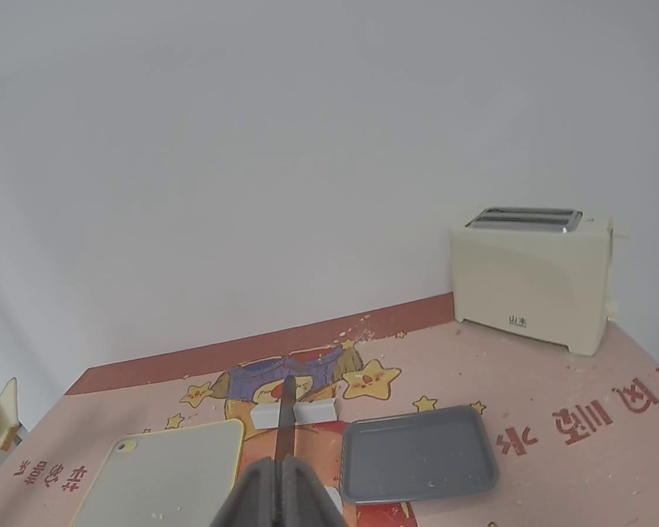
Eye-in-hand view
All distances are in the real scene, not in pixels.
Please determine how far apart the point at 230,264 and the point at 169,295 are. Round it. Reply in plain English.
It's about 16 centimetres.
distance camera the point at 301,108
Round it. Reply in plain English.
It's roughly 48 centimetres from the lens.
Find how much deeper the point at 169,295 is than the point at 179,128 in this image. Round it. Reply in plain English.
About 8 centimetres.
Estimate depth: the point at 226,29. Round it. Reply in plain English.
44 centimetres from the camera.
